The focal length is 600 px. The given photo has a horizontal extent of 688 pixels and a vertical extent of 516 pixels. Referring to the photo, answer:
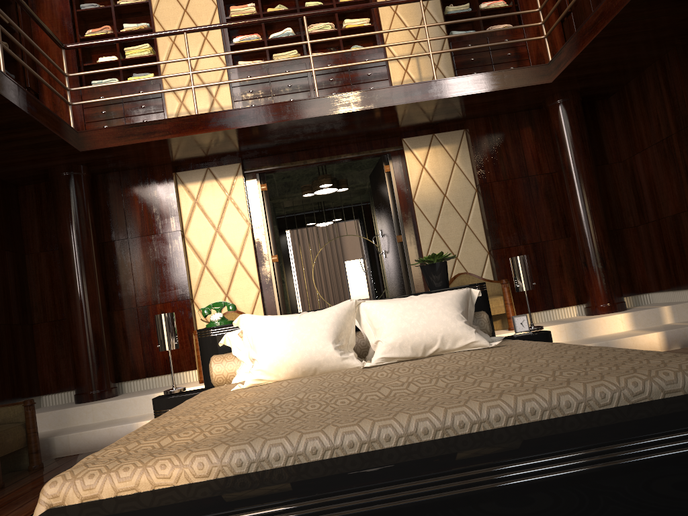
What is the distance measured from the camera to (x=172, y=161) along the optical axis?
17.2 feet

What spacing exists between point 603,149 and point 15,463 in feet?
17.3

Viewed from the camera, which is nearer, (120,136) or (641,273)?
(120,136)

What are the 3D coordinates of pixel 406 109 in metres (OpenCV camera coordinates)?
(0.52, -1.22, 4.92)

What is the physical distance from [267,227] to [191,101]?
4.42 ft

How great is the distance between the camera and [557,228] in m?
5.38

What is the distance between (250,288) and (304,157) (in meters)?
1.33

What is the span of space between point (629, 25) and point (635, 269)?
7.50ft

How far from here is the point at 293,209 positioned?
735 cm

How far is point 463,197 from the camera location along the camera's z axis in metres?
5.47

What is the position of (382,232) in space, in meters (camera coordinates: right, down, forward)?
(0.40, -0.27, 6.15)

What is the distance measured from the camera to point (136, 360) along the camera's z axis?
16.7 ft

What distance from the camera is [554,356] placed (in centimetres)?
175

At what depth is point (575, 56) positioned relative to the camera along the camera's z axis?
4395mm

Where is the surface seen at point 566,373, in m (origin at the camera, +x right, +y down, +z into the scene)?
(0.50, 0.26, 1.35)

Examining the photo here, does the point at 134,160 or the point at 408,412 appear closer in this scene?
the point at 408,412

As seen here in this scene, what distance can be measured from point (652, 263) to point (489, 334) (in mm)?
3106

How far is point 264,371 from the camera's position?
2.32 m

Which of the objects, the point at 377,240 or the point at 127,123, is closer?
the point at 127,123

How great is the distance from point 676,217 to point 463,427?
442 centimetres

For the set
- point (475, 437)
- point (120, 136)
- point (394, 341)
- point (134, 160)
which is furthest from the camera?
point (134, 160)

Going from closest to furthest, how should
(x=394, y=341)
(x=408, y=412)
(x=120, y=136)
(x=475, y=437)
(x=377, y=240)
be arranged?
1. (x=475, y=437)
2. (x=408, y=412)
3. (x=394, y=341)
4. (x=120, y=136)
5. (x=377, y=240)

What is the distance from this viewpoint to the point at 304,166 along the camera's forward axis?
5.59 meters
